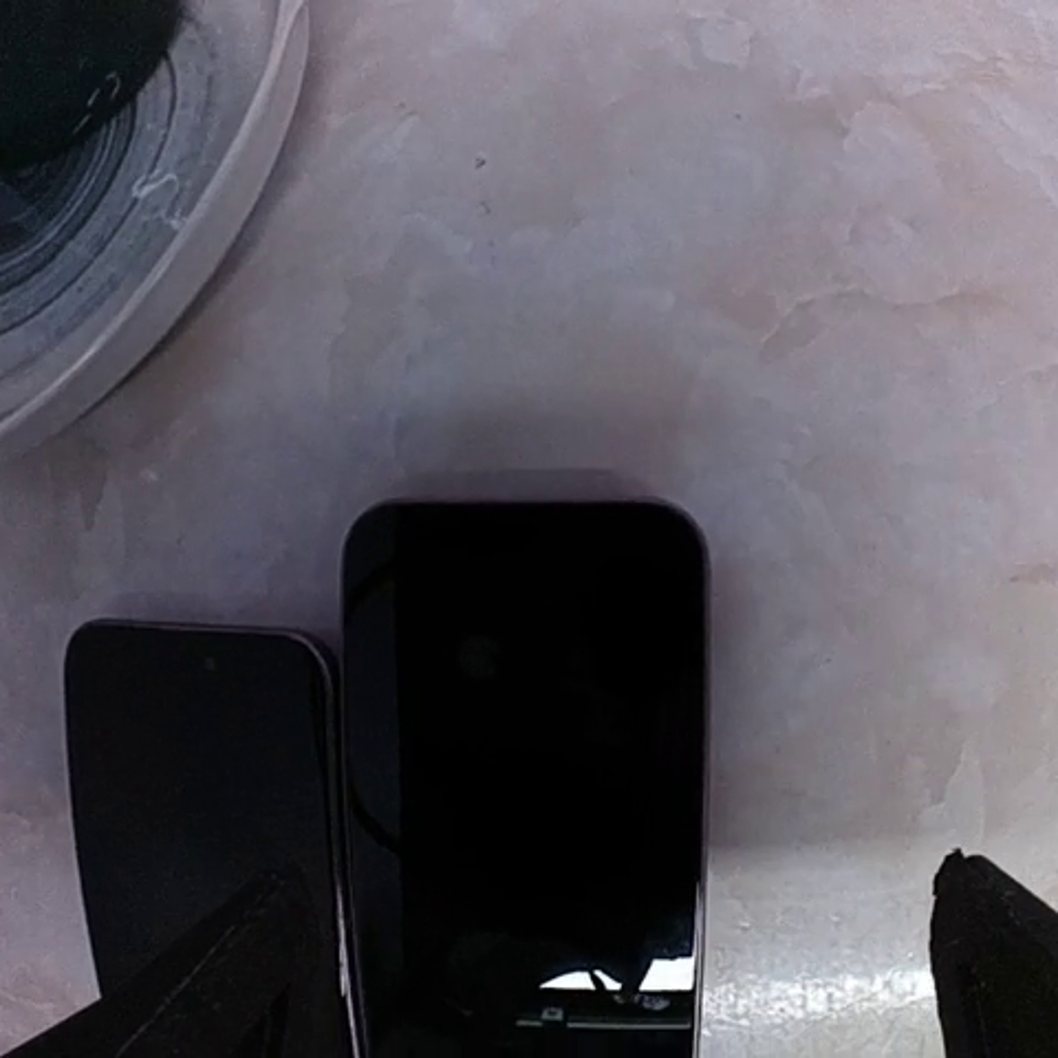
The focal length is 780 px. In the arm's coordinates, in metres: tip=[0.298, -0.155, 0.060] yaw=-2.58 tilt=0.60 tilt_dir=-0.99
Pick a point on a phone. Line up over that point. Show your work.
Phone: at (523, 810)
Going straight down, the gripper lands at: (621, 834)
Offset right in the picture ~ -0.019 m
Offset up in the picture ~ 0.006 m
Picture right, in the arm's axes = (cos(yaw), sin(yaw)) = (cos(-2.58), sin(-2.58)) = (-0.846, -0.533)
Picture up, in the arm's axes = (-sin(yaw), cos(yaw)) = (0.533, -0.846)
Move = offset right * picture right + offset up * picture up = -0.019 * (-0.846, -0.533) + 0.006 * (0.533, -0.846) = (0.019, 0.005) m
Goal = tip + move = (0.298, -0.155) + (0.019, 0.005) = (0.317, -0.150) m
Distance to move = sqrt(0.019**2 + 0.005**2) = 0.01965 m
Lined up already (within 0.02 m)? 0.01965 < 0.02, so yes
